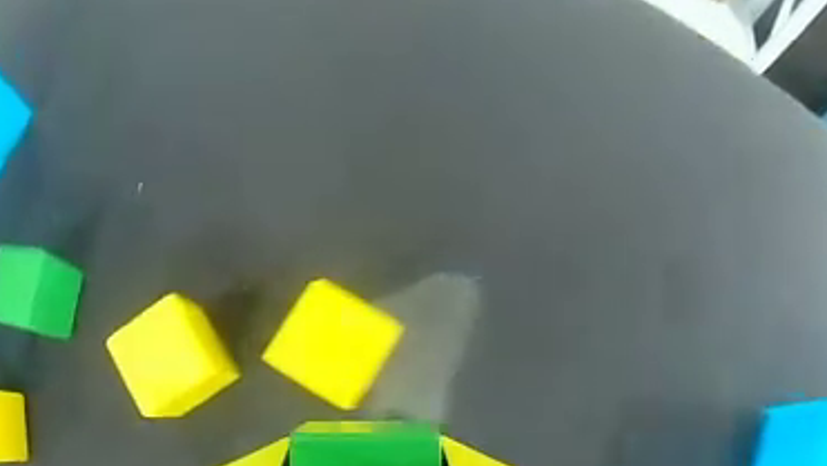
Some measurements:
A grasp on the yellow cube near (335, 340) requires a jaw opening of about 3 centimetres.
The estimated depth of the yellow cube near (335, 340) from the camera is 14 centimetres.
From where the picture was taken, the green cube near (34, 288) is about 14 centimetres away.
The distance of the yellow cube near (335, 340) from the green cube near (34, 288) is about 12 centimetres.
